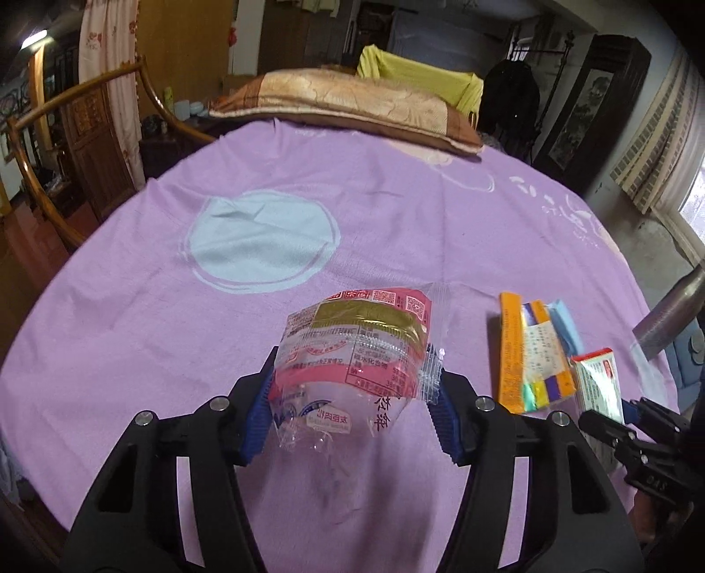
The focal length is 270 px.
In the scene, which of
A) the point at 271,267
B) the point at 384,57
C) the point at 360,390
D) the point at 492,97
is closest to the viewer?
the point at 360,390

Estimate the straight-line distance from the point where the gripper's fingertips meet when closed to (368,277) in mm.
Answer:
113

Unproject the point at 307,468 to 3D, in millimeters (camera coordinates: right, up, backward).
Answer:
(-27, -109, -131)

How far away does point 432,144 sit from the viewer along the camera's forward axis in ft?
1.688

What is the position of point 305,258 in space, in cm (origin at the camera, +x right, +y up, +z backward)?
(-4.2, 2.2, -23.7)

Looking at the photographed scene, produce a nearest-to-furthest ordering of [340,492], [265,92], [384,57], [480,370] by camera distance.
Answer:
[340,492]
[480,370]
[265,92]
[384,57]

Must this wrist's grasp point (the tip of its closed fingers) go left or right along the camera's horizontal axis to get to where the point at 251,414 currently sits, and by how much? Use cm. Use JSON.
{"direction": "left", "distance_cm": 3.0}

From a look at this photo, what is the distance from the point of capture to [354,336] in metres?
0.085

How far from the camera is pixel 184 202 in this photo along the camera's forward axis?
253 millimetres

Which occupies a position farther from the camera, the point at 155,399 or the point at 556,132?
the point at 556,132

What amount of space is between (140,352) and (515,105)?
262.9 centimetres

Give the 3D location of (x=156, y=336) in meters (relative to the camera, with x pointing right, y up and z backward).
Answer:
(-0.145, -0.040, -0.160)

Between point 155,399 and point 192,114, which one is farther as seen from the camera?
point 192,114

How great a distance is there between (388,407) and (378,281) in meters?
0.161

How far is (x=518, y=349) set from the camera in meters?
0.184

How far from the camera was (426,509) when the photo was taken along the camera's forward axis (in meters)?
0.120

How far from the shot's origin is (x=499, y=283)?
265 millimetres

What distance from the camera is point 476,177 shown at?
46.6 centimetres

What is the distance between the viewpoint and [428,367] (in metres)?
0.086

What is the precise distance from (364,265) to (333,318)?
0.154 metres

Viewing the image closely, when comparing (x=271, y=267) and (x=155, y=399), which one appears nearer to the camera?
(x=155, y=399)

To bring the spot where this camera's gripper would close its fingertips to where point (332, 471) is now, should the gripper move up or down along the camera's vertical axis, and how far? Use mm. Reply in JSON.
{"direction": "down", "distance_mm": 77}

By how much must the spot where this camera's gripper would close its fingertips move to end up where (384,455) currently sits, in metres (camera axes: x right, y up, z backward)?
(0.019, -0.072, -0.013)

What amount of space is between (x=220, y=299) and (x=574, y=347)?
0.324 meters

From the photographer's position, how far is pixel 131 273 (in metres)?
0.185

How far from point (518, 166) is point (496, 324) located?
58.7cm
